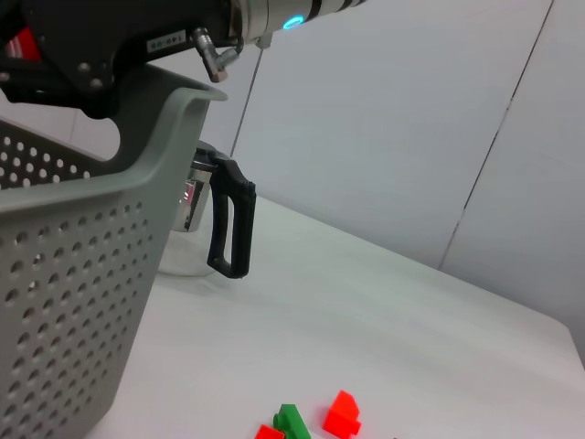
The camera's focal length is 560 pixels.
If a spotlight sweeping sideways lit the red block seen at 342,424 first and then the black handle, which way was it moving, left or right? left
Which direction, left or right, in the image should the black handle be carried to place it onto the red block seen at 342,424? right
